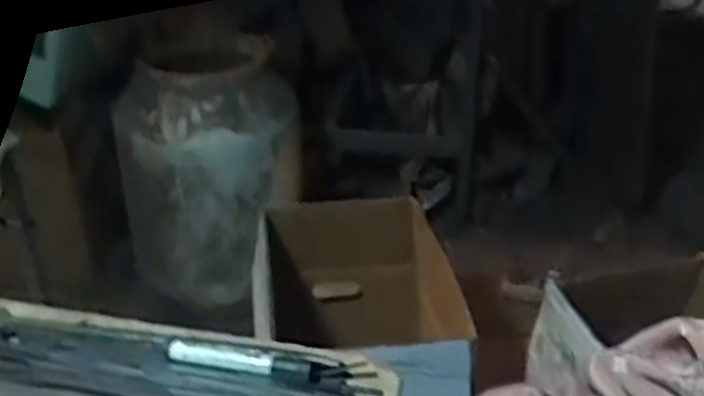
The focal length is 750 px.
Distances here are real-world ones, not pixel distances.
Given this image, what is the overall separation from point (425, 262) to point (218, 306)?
53.3 centimetres

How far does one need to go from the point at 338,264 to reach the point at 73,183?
0.608 metres

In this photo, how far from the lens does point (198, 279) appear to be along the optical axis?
1.510 metres

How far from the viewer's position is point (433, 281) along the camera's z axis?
1188 mm

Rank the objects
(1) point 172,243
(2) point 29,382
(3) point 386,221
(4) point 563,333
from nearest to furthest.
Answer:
(2) point 29,382 < (4) point 563,333 < (3) point 386,221 < (1) point 172,243

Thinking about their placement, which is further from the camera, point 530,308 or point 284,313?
point 530,308

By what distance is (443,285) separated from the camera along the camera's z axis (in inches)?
44.21

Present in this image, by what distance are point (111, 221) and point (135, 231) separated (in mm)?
72

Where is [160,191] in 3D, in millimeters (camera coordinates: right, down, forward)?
(-362, -13, 1424)

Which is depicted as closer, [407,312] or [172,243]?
[407,312]

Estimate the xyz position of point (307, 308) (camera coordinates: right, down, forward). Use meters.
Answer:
(-0.077, 0.192, 1.301)

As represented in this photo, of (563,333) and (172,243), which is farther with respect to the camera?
(172,243)

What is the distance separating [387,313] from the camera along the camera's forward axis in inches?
50.61

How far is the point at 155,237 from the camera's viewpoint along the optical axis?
149.0cm

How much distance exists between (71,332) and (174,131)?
0.740 m

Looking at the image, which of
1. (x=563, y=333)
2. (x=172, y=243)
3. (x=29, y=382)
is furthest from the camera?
(x=172, y=243)

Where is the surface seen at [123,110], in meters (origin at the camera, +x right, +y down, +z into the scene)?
(-0.422, -0.160, 1.385)

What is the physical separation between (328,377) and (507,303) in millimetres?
936

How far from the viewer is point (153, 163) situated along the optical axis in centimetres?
140.0

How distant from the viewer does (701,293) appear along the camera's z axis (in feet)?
3.469

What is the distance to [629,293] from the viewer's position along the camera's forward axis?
3.428 feet

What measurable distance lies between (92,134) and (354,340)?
67.4cm

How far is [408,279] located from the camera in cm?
125.7
